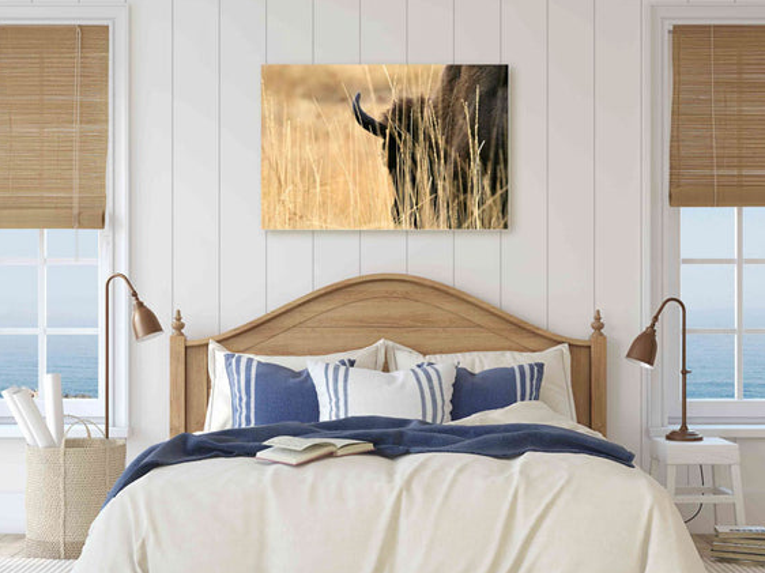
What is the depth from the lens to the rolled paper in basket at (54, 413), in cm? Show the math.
Opposite edges: (52, 372), (56, 445)
Physical size parallel to the image plane: about 30.3 cm
Size in the image = sqrt((56 - 52)^2 + (445 - 372)^2) = 73 px
Focal length: about 890 px
Distance from the camera = focal length * physical size / size in the image = 890 * 30.3 / 73 = 369.4 cm
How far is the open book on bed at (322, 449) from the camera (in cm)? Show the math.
Opposite edges: (258, 451), (372, 451)
Physical size parallel to the image plane: about 34.6 cm
Size in the image = 372 - 258 = 114 px
Distance from the camera = focal length * physical size / size in the image = 890 * 34.6 / 114 = 270.1 cm
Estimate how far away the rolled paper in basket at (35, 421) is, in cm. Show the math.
Opposite edges: (16, 388), (45, 448)
Physical size parallel to the image plane: about 27.6 cm
Size in the image = sqrt((45 - 16)^2 + (448 - 388)^2) = 67 px
Distance from the camera = focal length * physical size / size in the image = 890 * 27.6 / 67 = 366.6 cm
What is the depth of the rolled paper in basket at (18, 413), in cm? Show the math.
Opposite edges: (8, 387), (38, 446)
Physical size parallel to the image plane: about 27.1 cm
Size in the image = sqrt((38 - 8)^2 + (446 - 387)^2) = 66 px
Distance from the camera = focal length * physical size / size in the image = 890 * 27.1 / 66 = 365.4 cm
